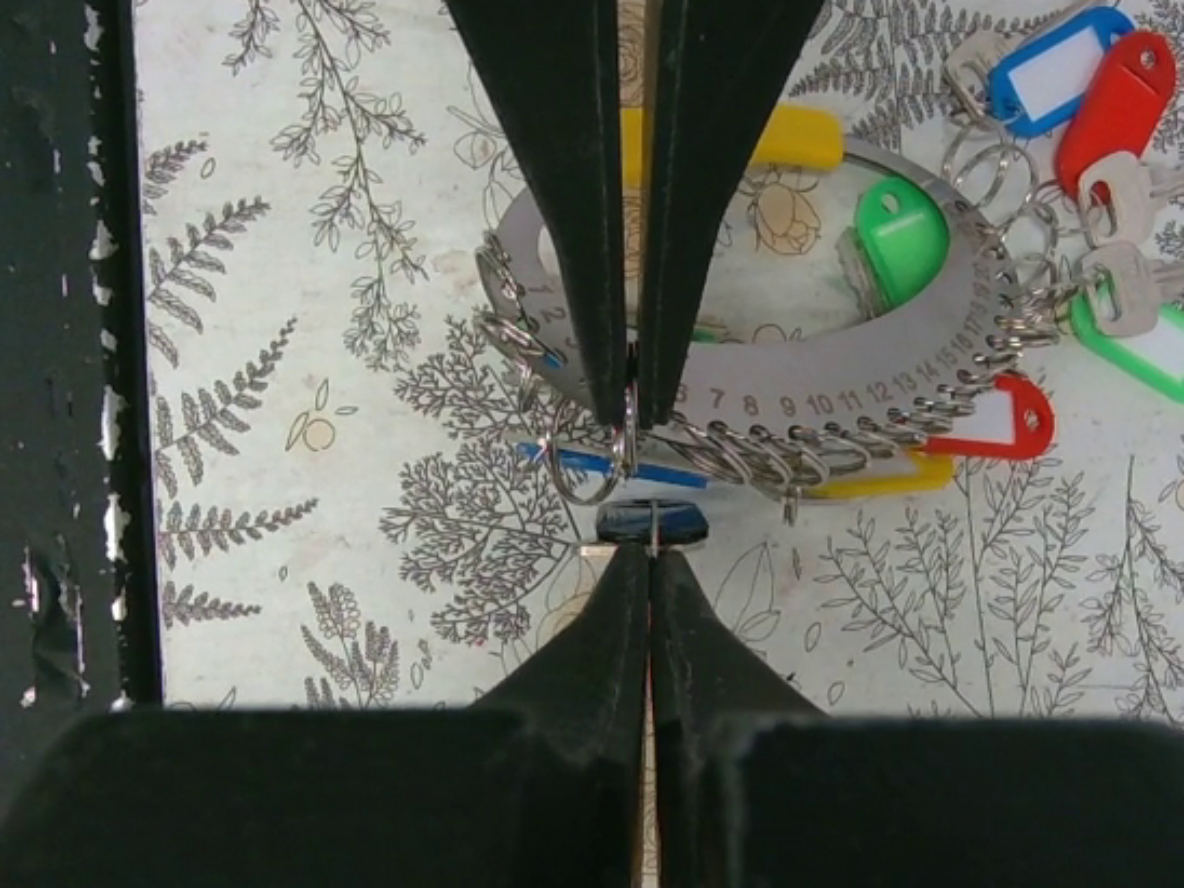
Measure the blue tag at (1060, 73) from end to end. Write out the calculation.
True span ≈ 3.4 cm
Endpoints: (993, 111), (1110, 46)
Apparent span = √((1110 − 993)² + (111 − 46)²) = 134 px
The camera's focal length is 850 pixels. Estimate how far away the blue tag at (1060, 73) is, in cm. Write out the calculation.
Distance from the camera = focal length × true span / apparent span = 850 × 3.4 / 134 = 21.6 cm
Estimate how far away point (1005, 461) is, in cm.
21.8
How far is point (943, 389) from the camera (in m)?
0.17
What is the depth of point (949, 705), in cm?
21.5
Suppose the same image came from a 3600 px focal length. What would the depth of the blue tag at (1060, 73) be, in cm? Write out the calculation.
Distance from the camera = focal length × true span / apparent span = 3600 × 3.4 / 134 = 91.3 cm
